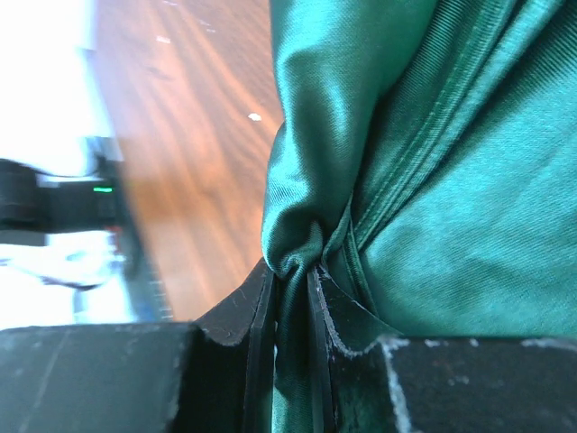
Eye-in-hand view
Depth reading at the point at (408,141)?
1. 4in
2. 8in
1
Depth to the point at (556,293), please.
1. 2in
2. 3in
2
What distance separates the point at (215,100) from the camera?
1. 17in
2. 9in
2
